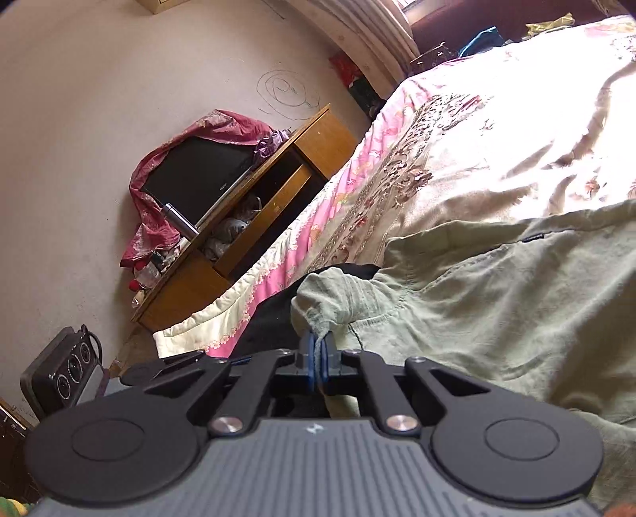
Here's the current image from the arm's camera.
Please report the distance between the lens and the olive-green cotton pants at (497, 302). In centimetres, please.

Approximately 21.6 cm.

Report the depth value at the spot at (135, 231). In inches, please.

51.9 in from the camera.

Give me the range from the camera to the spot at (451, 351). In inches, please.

The camera is 8.1 in from the spot at (451, 351).

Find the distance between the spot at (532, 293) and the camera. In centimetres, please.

I'd say 19.5 cm.

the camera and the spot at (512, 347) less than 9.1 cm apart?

no

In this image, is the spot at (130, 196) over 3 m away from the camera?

no

